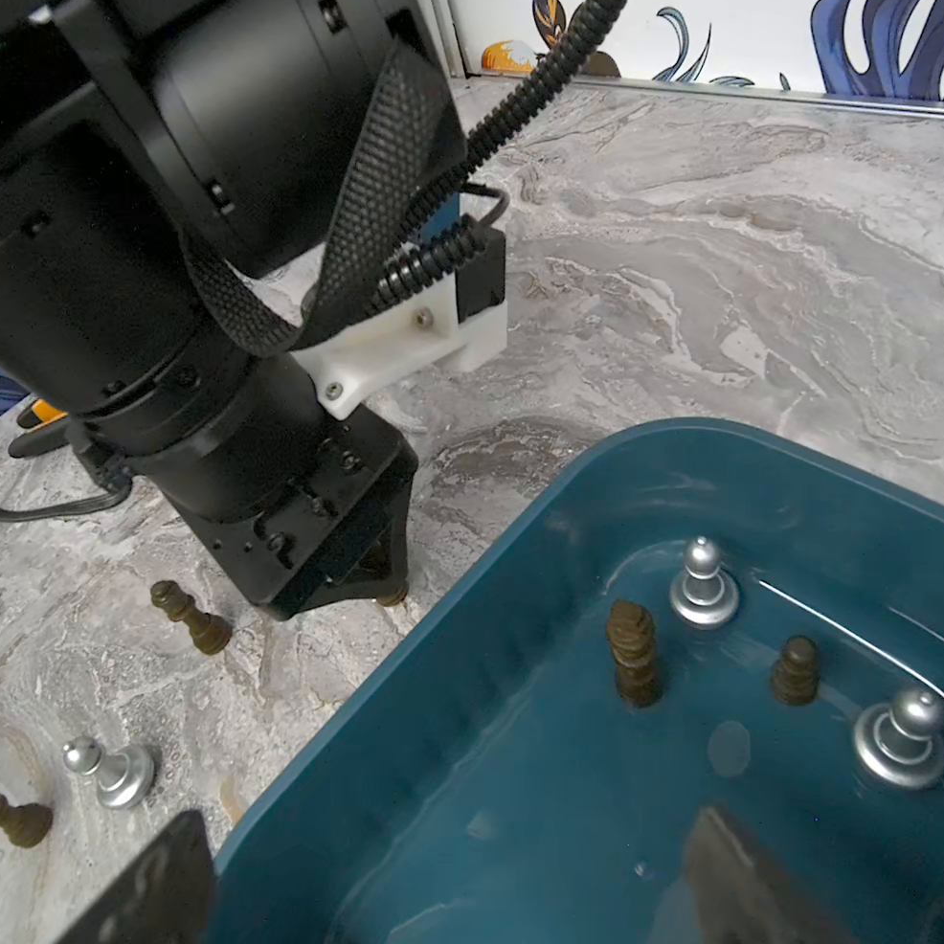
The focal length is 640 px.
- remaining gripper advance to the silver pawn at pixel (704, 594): 14 cm.
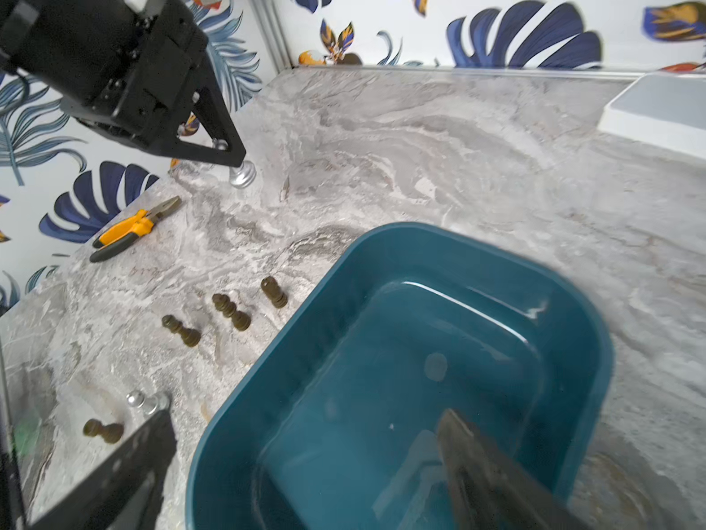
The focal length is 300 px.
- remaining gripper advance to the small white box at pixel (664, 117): 24 cm.
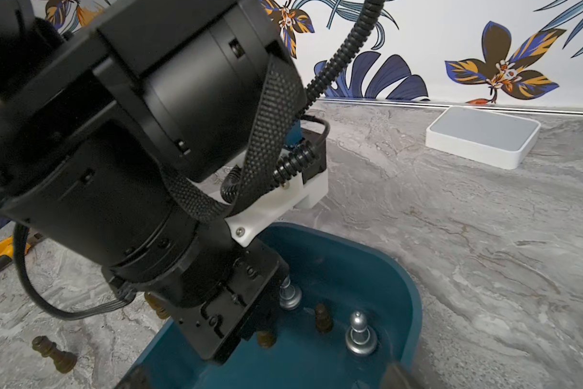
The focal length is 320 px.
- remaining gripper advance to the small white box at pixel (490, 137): 31 cm.
